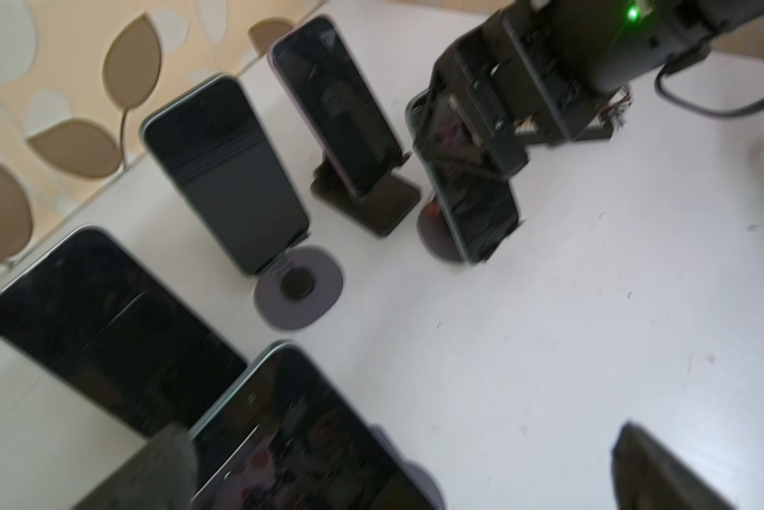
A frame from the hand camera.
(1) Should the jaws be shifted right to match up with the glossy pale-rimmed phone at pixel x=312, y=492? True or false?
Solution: false
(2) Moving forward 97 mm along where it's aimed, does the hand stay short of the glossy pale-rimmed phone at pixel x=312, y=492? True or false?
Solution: false
